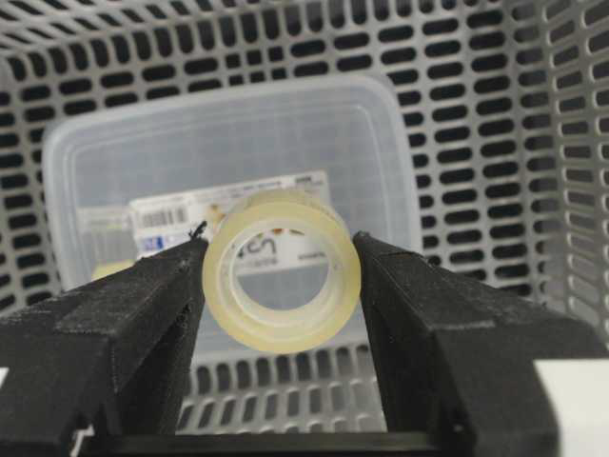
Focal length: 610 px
What's the distance to point <577, 63> from the camera position? Use a full sentence. The distance between the camera and point <577, 63> comes out to 350 mm.
What's the range from the camera to the tape at <282, 268>? Use a full sentence. The depth of the tape at <282, 268> is 350 mm.
Let me know the depth of point <409, 41>. Use a full sentence. The picture puts point <409, 41> at a depth of 402 mm.
Of point <133, 195> and point <145, 38>, which sits deeper in the scene? Use a full sentence. Of the pair point <133, 195> and point <145, 38>, the one farther out is point <145, 38>.
